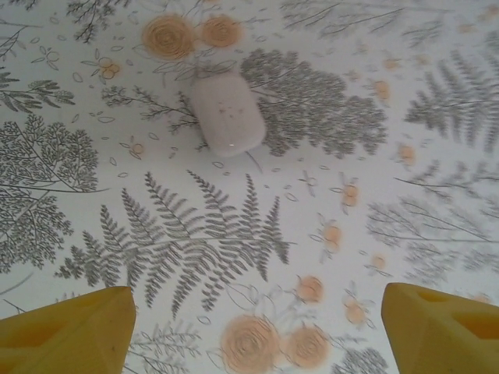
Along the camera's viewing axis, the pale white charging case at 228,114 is 213 millimeters out.
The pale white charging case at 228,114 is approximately 43 millimeters in width.
